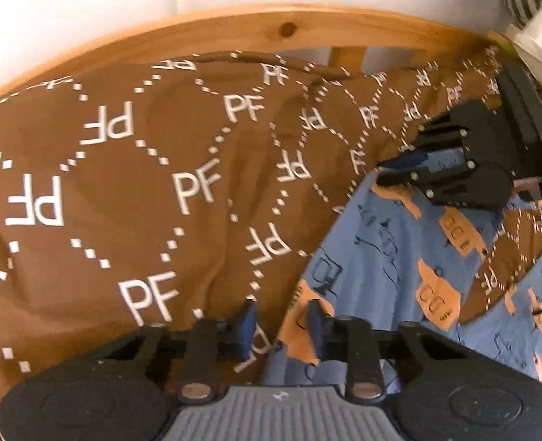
I want to know how far the wooden bed rail at pixel x=239, y=29 is from the camera.
0.24 m.

I want to know how far the spot at x=434, y=390 is from the camera.
0.05 m.

I want to know how far the spot at x=384, y=182 is from the camera.
0.27 m.

